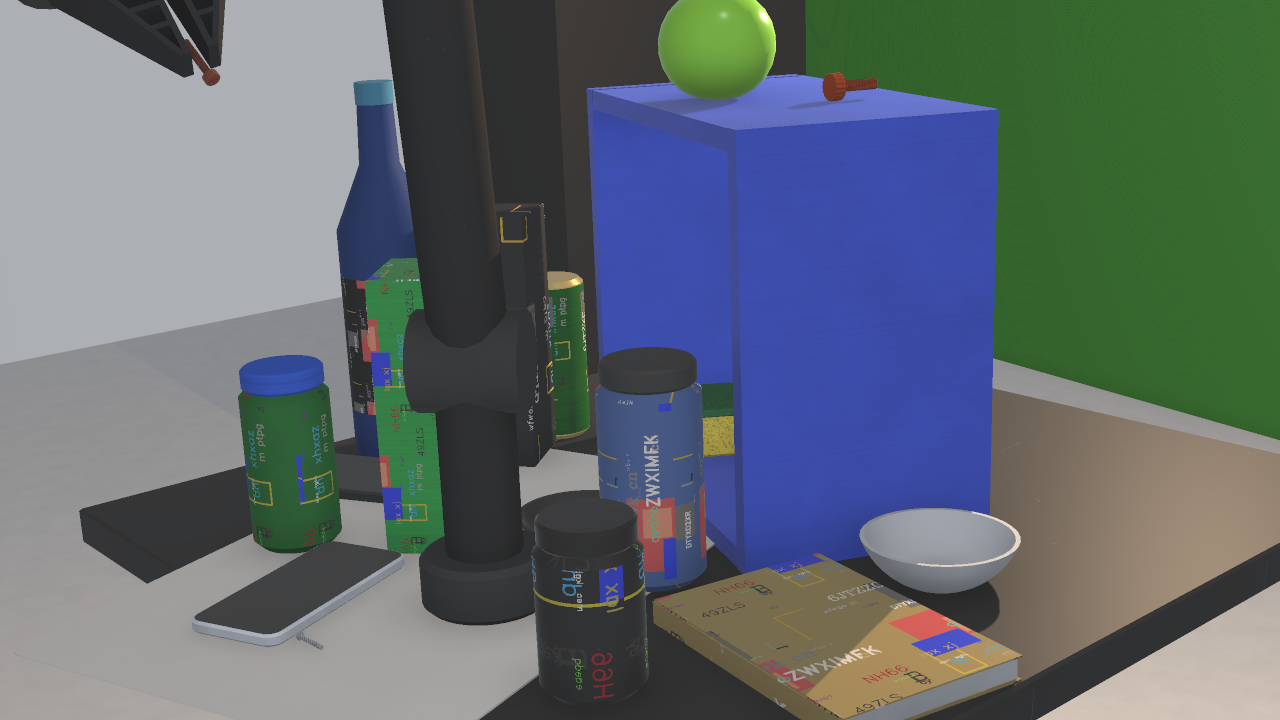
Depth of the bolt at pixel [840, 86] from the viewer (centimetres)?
107.0
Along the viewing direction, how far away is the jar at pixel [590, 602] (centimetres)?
82.8
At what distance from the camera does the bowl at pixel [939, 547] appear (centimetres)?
102.8
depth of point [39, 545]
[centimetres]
364.3
